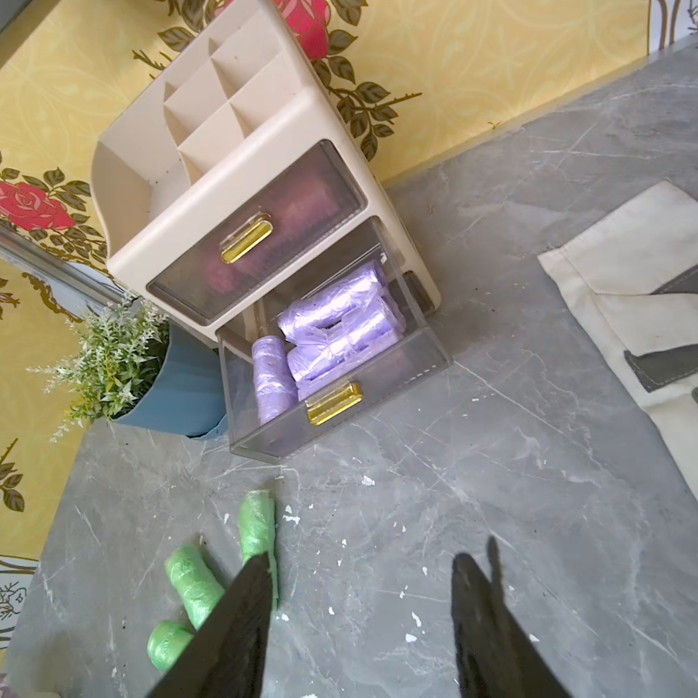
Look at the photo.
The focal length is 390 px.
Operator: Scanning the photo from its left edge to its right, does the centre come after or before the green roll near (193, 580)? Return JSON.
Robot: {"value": "after"}
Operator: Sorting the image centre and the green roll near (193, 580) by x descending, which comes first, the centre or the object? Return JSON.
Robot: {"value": "the centre"}
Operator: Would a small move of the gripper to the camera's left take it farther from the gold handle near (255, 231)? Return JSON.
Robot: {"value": "no"}
